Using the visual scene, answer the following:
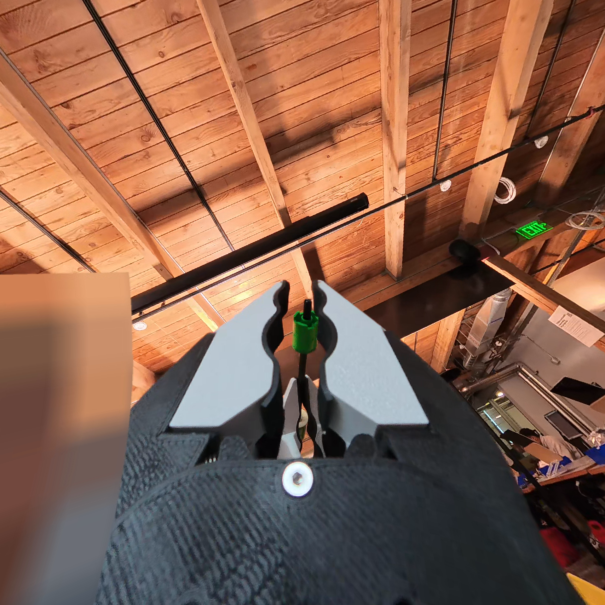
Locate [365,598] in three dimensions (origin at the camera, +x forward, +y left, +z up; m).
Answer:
(0.037, -0.009, -0.043)

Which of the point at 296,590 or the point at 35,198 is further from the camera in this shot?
the point at 35,198

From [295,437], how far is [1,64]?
2537mm

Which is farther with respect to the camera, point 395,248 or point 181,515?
point 395,248

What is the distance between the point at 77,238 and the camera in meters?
2.209

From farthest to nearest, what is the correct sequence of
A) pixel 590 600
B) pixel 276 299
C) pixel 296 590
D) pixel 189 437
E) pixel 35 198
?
pixel 35 198 > pixel 590 600 > pixel 276 299 > pixel 189 437 > pixel 296 590

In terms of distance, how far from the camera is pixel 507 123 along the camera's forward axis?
254.9 centimetres

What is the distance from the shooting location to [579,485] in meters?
2.221

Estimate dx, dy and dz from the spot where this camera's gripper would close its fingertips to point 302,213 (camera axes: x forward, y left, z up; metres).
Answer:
(2.601, 0.000, 0.949)

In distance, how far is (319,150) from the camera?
239.3 centimetres

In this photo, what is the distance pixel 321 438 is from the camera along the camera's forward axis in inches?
7.29

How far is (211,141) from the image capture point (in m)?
2.073

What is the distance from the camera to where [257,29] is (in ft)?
5.725

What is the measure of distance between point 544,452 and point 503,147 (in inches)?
126.69

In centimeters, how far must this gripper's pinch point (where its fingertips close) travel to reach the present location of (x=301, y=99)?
255.1

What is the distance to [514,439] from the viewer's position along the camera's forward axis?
2.795m

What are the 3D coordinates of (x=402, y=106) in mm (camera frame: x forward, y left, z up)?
(2131, -842, 1646)

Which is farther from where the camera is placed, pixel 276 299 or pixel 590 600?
pixel 590 600

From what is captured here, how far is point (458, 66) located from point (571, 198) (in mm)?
2935

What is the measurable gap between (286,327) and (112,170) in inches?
97.85

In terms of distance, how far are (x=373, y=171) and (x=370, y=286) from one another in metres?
1.566

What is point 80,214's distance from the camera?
2.107m

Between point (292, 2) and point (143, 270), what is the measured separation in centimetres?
246.5

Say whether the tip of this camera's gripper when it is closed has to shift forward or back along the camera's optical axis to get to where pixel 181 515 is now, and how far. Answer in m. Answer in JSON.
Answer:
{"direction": "back", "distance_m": 0.108}

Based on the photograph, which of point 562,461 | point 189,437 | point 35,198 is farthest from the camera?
point 562,461

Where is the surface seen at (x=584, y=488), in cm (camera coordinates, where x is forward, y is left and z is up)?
(219.7, -244.5, -161.1)

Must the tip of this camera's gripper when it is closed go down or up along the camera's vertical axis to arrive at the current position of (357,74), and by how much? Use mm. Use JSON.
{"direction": "up", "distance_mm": 1878}
